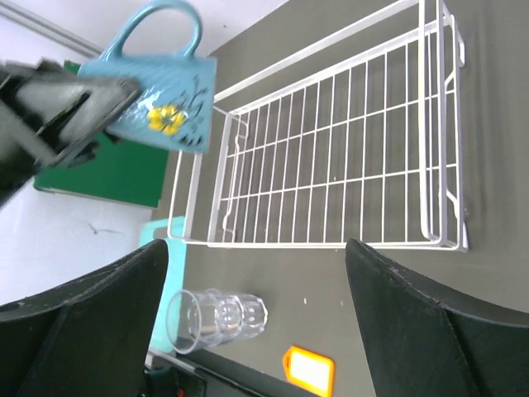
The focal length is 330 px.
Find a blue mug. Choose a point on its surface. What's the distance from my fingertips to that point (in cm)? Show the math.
Where the fingertips would meet: at (256, 245), depth ≈ 14.9 cm
Blue mug: at (169, 117), depth ≈ 25.4 cm
Ahead = object depth - fingertip depth = 25.4 - 14.9 = 10.5 cm
Right of the fingertips ≈ -7.1 cm
Down from the fingertips ≈ -8.6 cm
Straight-line distance = √(ahead² + right² + down²) = √(10.5² + (-7.1)² + (-8.6)²) = 15.3 cm
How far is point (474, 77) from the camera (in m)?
0.375
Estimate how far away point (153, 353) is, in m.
0.720
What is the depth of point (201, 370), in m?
0.608
